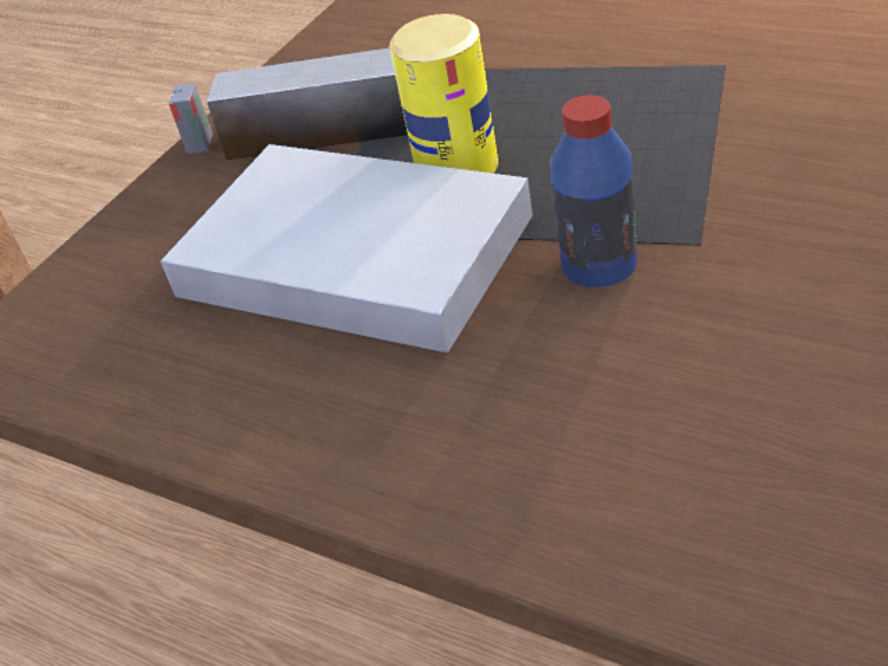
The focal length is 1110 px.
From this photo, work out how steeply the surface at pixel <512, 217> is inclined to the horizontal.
89°.

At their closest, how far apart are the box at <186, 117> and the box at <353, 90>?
0.020 m.

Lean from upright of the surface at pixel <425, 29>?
90°.

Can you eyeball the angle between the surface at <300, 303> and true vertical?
0°.

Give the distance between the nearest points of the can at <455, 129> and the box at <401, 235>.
0.009 m.

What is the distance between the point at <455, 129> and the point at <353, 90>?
0.130 m.

